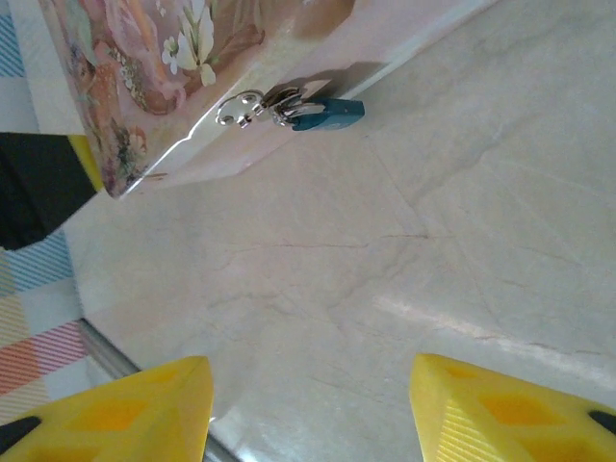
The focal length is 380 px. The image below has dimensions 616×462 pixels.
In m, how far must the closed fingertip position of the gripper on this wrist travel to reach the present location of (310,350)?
0.179

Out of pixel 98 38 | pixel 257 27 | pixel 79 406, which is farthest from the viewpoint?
pixel 98 38

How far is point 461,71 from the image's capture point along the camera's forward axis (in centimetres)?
15.4

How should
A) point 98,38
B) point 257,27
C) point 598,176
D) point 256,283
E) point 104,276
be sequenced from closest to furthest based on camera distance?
point 257,27, point 598,176, point 98,38, point 256,283, point 104,276

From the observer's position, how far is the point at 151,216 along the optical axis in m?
0.382

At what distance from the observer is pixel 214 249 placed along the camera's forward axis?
317 millimetres

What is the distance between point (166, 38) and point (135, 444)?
0.136 m

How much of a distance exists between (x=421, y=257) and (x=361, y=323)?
0.062m

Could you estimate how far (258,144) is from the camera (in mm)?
212

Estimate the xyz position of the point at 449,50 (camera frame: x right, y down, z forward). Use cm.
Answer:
(6.0, -7.5, 15.5)

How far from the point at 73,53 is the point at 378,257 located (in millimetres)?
197

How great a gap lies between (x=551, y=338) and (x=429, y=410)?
0.357ft

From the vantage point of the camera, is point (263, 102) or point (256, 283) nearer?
point (263, 102)

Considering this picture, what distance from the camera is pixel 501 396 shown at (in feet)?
0.229

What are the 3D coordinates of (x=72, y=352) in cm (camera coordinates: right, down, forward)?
(-45.1, 23.6, 73.3)

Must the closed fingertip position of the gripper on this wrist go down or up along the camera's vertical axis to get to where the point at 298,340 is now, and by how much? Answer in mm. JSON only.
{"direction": "down", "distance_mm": 42}

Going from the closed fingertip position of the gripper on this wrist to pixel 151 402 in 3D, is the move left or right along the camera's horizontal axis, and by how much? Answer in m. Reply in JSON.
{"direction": "left", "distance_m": 0.029}

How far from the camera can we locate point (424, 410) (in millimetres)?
83

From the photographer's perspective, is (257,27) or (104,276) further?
(104,276)

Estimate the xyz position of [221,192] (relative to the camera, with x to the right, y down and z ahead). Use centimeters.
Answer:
(-6.2, -3.0, 28.9)

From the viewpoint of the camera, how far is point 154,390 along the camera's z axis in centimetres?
7.3

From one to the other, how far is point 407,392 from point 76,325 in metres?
0.721

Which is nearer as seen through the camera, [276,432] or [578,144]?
[578,144]

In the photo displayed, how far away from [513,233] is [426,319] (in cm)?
6.3

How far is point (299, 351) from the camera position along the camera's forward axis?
27.4 centimetres

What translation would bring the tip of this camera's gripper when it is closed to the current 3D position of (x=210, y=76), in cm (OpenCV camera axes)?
(-3.3, -8.9, 3.6)

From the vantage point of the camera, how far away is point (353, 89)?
179 millimetres
